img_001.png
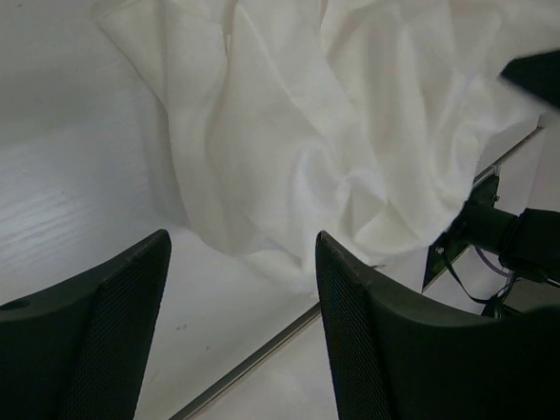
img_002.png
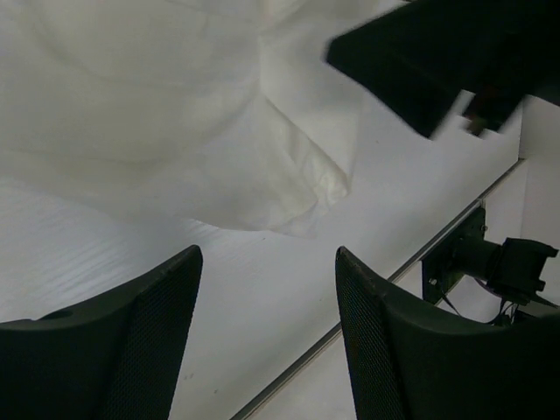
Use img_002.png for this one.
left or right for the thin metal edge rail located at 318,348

Should be right.

